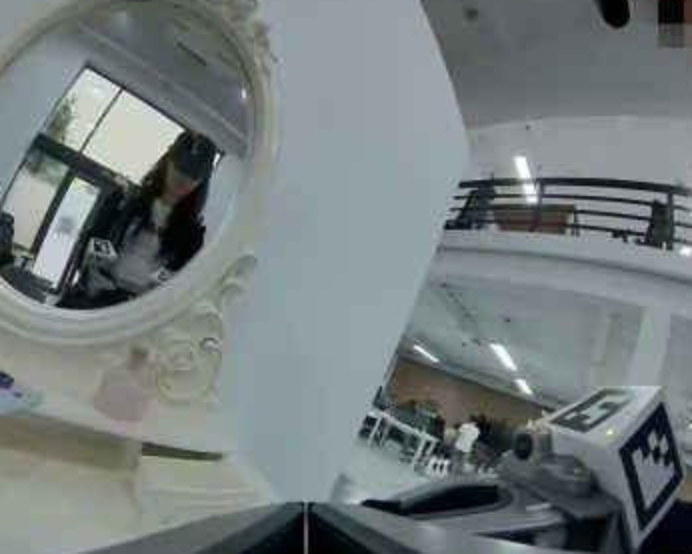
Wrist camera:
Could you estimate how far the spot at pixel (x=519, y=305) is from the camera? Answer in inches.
The camera is 137.2 in from the spot at pixel (x=519, y=305).
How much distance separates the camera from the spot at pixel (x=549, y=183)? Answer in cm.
Roughly 320.9 cm.
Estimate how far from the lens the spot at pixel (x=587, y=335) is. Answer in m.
I'd estimate 3.222 m.
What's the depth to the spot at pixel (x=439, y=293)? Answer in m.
Estimated at 4.221 m.
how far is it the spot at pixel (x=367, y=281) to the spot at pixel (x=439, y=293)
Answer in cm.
I'd say 361.9 cm.
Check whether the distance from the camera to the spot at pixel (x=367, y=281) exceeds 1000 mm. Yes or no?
No.
